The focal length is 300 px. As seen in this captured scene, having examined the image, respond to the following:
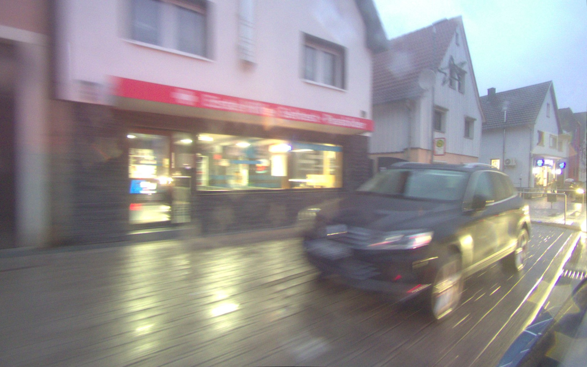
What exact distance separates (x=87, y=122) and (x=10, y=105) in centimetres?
115

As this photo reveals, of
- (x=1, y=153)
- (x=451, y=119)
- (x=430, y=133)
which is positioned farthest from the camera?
(x=451, y=119)

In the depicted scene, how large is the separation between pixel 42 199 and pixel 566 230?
1342 cm

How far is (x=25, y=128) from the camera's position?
5.34 meters

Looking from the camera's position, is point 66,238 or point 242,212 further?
point 242,212

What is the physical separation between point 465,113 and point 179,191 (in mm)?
16337

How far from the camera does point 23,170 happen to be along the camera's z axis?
5.42 m

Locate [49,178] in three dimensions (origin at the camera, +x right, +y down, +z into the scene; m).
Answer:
(-4.28, -0.02, 5.41)

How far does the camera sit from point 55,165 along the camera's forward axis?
5514 mm

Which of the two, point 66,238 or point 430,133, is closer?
point 66,238

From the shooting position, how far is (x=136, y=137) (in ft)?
21.6

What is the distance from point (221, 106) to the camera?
6.18 meters

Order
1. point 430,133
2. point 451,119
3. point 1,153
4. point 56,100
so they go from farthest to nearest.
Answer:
point 451,119 > point 430,133 > point 56,100 > point 1,153

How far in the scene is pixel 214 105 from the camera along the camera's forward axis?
609 centimetres

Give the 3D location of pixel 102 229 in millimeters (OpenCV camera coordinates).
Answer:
(-3643, 925, 5911)

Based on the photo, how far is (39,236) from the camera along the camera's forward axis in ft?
17.6

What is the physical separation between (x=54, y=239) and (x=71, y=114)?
222cm

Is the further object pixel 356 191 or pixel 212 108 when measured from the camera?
pixel 212 108

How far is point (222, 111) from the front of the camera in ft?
21.6

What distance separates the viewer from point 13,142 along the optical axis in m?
5.32

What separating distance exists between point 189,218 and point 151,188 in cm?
106

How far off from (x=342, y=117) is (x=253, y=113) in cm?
267

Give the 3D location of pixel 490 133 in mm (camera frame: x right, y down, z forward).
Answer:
(19802, -4401, 29881)
